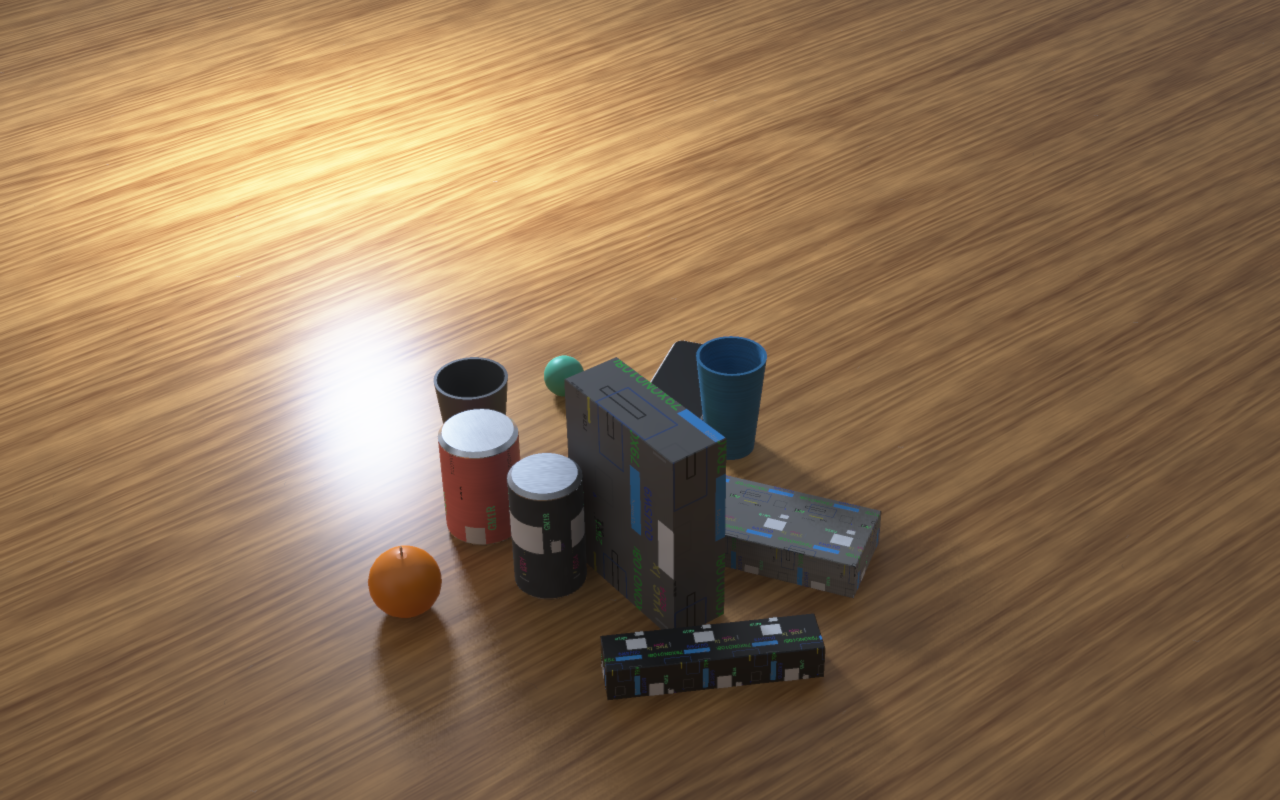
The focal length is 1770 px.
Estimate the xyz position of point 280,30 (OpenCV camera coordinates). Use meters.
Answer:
(-0.537, -0.551, 2.639)

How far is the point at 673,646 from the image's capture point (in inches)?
58.77

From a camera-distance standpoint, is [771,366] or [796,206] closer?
[771,366]

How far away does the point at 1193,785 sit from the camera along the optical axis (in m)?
1.403

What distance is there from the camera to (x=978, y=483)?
172.2 centimetres

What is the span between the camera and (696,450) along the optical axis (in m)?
1.448

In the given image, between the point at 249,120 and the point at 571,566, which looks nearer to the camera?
the point at 571,566

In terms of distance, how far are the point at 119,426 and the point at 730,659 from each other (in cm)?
72.7

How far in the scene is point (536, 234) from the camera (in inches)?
83.90

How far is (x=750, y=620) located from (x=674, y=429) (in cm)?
18.3

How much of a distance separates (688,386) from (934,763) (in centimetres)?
55.6

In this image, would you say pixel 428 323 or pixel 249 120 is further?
pixel 249 120

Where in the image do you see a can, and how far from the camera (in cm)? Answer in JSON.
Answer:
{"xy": [478, 474], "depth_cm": 160.5}

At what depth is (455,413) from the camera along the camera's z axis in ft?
5.518

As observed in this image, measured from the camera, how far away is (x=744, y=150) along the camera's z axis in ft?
7.544

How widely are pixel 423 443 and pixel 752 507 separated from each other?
0.362 metres

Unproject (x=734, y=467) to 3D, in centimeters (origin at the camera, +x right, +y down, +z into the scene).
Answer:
(9.4, 6.7, 175.0)

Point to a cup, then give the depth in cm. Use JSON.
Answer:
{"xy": [732, 390], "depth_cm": 170.0}

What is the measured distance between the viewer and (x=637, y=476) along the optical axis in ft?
4.894
